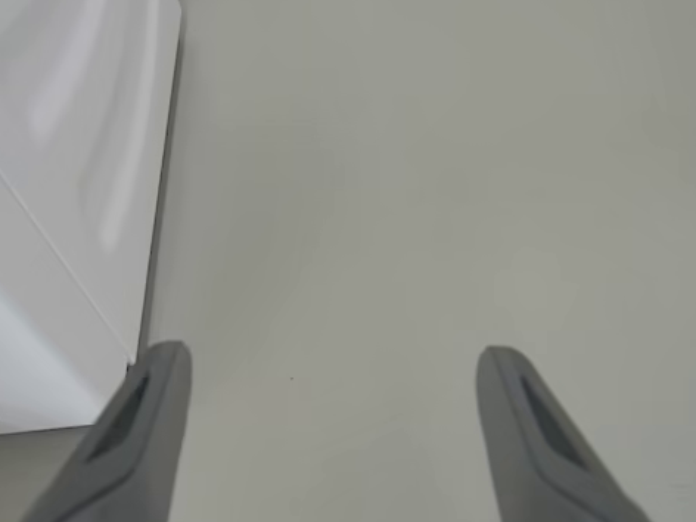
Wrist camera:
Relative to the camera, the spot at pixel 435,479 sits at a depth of 36.5cm.
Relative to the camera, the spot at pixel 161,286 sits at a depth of 46.6cm.
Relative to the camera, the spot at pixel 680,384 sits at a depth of 37.3cm.
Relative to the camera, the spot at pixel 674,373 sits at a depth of 37.8cm.
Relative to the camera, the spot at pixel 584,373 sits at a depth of 38.6cm.
